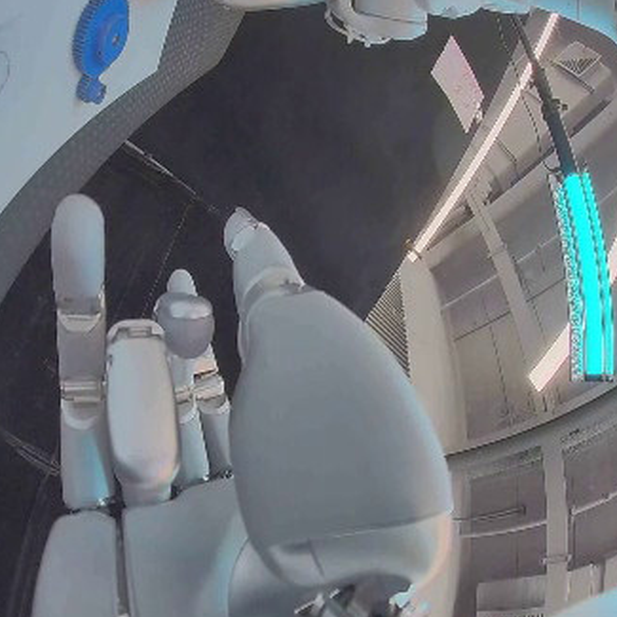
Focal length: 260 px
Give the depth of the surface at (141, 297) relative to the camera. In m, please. 0.634 m
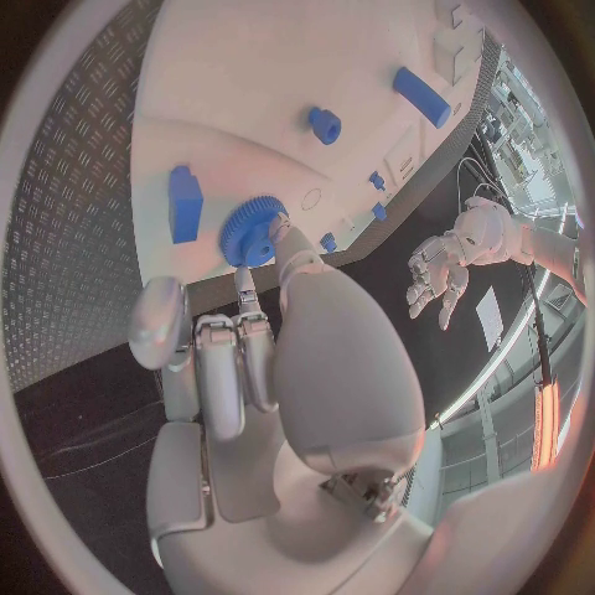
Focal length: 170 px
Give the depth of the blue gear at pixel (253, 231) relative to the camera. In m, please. 0.115 m
